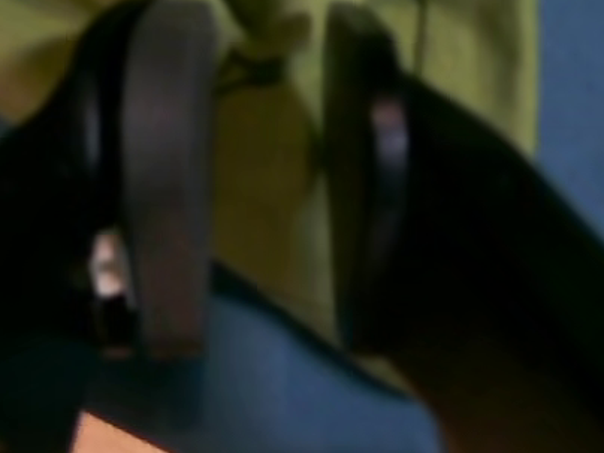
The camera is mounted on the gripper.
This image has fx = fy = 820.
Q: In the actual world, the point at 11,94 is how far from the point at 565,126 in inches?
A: 3.6
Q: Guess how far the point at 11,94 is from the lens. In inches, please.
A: 5.3
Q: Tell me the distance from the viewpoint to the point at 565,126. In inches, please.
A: 5.2
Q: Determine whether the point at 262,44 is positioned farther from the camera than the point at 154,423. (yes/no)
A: No.
